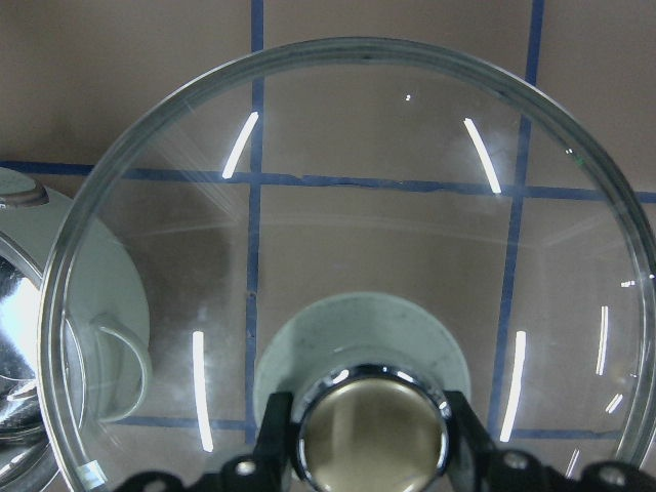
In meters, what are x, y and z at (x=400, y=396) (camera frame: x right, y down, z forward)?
(0.018, 0.040, 0.126)

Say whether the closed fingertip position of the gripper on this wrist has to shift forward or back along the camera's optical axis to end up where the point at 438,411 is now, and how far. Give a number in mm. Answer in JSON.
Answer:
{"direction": "back", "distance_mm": 33}

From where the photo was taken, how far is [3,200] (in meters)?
0.315

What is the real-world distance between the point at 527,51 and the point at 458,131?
8.8 cm

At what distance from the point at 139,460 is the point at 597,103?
1.559 feet

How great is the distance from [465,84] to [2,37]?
16.08 inches

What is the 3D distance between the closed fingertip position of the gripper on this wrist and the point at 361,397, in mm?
39

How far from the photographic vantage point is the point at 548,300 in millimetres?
446

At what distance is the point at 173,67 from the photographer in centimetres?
40.2

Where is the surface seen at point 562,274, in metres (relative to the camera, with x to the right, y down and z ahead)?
(0.215, 0.026, 0.441)

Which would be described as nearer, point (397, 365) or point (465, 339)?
point (397, 365)

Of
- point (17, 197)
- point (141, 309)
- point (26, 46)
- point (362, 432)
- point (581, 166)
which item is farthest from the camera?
point (26, 46)

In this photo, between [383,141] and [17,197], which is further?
[383,141]

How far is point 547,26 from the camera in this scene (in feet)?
1.324

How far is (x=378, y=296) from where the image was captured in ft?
0.492

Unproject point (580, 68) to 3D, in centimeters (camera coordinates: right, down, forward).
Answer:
(21.6, -15.4, 41.0)

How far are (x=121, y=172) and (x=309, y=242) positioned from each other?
260 mm

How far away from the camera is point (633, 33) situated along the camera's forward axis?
406 millimetres

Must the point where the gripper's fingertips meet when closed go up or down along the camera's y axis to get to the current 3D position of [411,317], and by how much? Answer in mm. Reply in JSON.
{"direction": "up", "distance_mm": 35}

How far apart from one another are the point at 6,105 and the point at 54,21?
0.082 m

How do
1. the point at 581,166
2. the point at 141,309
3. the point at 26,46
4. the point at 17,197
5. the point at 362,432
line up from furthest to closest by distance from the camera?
the point at 26,46 → the point at 141,309 → the point at 17,197 → the point at 581,166 → the point at 362,432

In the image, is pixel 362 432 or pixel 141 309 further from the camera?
pixel 141 309

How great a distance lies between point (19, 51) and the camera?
397mm

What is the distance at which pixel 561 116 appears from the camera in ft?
0.566

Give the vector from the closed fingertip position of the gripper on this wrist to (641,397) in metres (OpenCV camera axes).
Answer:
(0.118, 0.005, 0.037)

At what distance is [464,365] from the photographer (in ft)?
0.493

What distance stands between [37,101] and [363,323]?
1.291ft
